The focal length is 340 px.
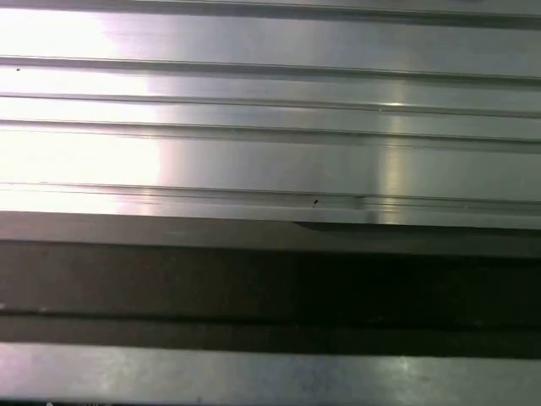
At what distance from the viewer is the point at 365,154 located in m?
0.220

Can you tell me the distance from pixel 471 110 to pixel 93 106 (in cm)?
24.1

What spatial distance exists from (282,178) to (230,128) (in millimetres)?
47

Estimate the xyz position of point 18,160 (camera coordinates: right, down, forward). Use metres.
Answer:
(-0.167, -0.031, 0.220)

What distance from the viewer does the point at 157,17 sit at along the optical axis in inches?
8.29

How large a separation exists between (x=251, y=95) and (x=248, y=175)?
0.051 metres

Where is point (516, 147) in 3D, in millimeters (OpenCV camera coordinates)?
(162, -39, 217)

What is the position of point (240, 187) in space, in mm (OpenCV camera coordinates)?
(-19, -13, 222)

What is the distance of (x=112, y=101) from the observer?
0.211m

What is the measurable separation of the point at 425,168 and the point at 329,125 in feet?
0.235

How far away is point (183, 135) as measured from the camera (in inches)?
8.50

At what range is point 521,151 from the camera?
0.715ft

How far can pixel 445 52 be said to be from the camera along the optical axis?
21.3cm

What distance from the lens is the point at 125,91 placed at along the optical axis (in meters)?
0.210

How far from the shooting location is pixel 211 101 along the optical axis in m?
0.213

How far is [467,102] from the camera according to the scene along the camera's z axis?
0.697 feet

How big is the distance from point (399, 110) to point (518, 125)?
0.254 feet

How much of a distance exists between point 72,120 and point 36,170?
4.2 centimetres
